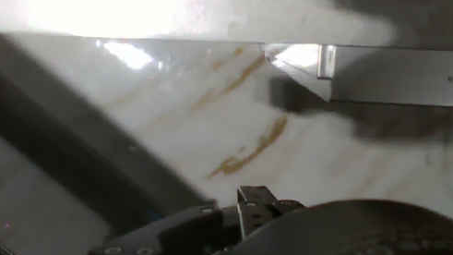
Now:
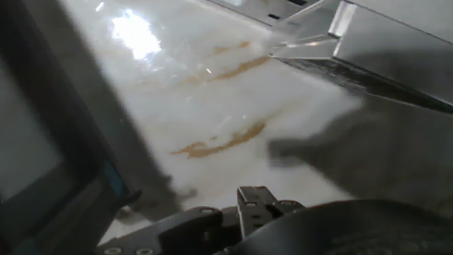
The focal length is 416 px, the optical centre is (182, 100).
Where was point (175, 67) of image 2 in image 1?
[182, 96]
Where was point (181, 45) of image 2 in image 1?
[180, 73]
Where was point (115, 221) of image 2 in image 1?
out of view
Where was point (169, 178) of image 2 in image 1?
[213, 200]
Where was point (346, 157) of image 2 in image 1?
[375, 124]
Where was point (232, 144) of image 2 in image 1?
[261, 149]
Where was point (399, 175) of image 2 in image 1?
[432, 123]
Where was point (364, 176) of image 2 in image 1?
[399, 135]
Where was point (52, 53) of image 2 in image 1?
[63, 122]
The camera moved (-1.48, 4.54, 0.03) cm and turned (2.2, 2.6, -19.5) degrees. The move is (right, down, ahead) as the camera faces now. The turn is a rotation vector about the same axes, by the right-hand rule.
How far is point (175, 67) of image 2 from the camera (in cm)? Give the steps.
Same point in image 1: (182, 96)
Lens distortion: small
With the camera's turn undone = (182, 96) rotated by (-2.2, -2.6, 19.5) degrees = (162, 109)
Disparity in y = 109 - 67 = 42 px
Pixels from centre = 109 - 100 = 9 px
Depth = (focal length * move down - pixels from centre * move ahead) / disparity = (416 * 4.54 - 9 * 0.03) / 42 = (1888.64 - 0.27) / 42 = 1888.37 / 42 = 45.0 cm
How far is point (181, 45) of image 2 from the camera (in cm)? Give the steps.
Same point in image 1: (180, 73)
Lens distortion: small
With the camera's turn undone = (180, 73) rotated by (-2.2, -2.6, 19.5) degrees = (168, 86)
Disparity in y = 86 - 45 = 41 px
Pixels from centre = 86 - 100 = -14 px
Depth = (focal length * move down - pixels from centre * move ahead) / disparity = (416 * 4.54 - (-14) * 0.03) / 41 = (1888.64 - (-0.42)) / 41 = 1889.06 / 41 = 46.1 cm
